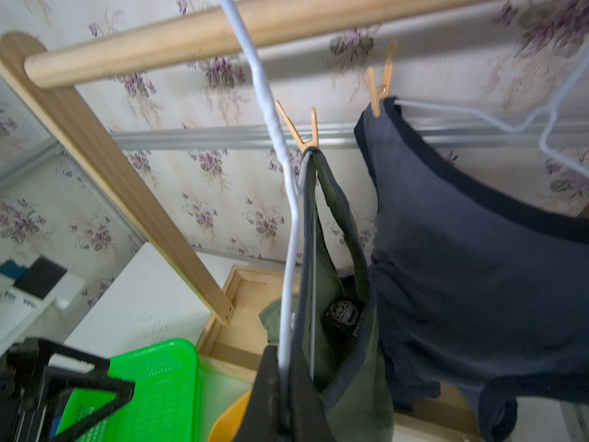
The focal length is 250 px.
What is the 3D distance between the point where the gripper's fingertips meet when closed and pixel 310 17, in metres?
0.17

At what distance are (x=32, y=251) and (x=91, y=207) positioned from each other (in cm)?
17.7

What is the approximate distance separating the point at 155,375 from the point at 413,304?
0.57 m

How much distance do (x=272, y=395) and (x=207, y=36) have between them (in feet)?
0.66

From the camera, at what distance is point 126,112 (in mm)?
552

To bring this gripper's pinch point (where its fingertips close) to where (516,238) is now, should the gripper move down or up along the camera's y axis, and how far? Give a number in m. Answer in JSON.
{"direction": "up", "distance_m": 0.037}

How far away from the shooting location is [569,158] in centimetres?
36.0

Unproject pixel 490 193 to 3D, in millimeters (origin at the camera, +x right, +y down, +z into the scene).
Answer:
(169, -22, 225)

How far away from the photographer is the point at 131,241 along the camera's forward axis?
88.1 centimetres

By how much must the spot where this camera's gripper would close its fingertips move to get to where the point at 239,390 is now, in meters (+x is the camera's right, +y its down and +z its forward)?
(-0.113, 0.285, 0.424)

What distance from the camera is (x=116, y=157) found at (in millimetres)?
316

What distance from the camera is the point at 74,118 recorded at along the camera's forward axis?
10.44 inches

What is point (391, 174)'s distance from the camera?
0.35m

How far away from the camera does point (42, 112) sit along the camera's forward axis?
0.24m

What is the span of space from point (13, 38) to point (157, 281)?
0.66 m

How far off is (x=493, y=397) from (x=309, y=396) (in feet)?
1.02

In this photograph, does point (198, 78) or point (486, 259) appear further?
point (198, 78)

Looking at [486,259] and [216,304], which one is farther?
[216,304]

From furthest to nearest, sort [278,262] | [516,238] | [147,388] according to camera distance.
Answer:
1. [278,262]
2. [147,388]
3. [516,238]

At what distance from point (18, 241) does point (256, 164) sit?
0.65m

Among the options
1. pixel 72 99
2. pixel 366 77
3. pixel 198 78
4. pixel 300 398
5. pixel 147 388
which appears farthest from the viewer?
pixel 147 388

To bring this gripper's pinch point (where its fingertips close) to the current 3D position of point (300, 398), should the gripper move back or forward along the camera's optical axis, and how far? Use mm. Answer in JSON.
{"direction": "back", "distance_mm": 25}

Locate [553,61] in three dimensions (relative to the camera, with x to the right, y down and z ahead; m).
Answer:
(0.298, -0.173, 0.302)

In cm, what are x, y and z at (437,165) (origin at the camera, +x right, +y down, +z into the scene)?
(14.9, -5.4, 26.8)

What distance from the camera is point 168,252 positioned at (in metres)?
0.41

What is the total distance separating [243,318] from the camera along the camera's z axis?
62.4cm

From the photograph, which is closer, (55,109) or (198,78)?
(55,109)
